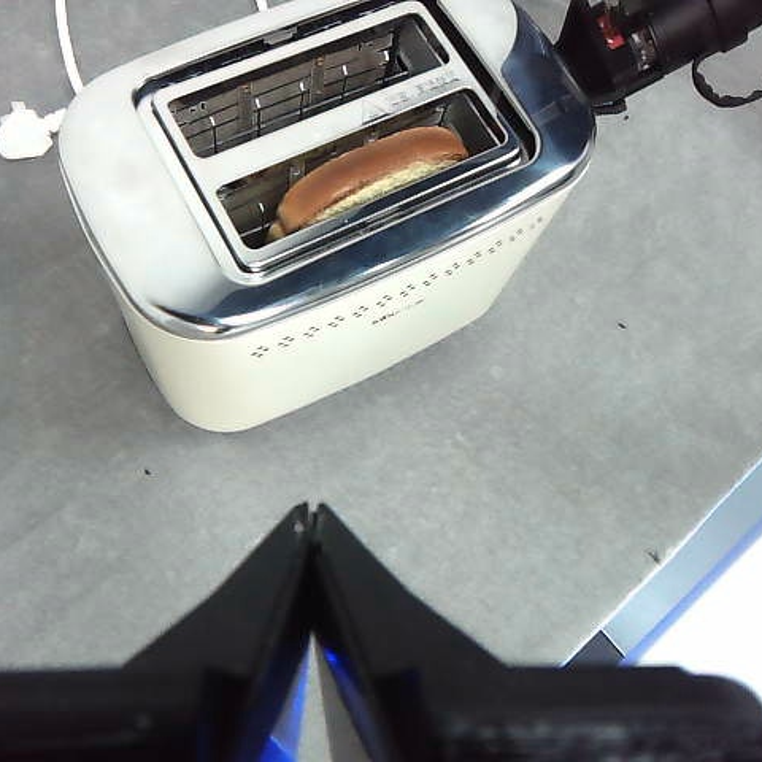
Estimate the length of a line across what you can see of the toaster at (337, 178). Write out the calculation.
Physical size ≈ 25.0 cm
Edges: (109, 283), (568, 73)
Size in the image = √((568 − 109)² + (283 − 73)²) = 505 px
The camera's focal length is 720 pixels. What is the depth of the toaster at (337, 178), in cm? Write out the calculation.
Distance = focal length × physical size ÷ size in the image = 720 × 25.0 ÷ 505 = 35.6 cm
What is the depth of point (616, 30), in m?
0.369
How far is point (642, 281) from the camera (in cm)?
53.7
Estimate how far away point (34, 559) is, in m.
0.444
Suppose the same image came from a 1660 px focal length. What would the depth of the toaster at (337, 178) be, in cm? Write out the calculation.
Distance = focal length × physical size ÷ size in the image = 1660 × 25.0 ÷ 505 = 82.2 cm
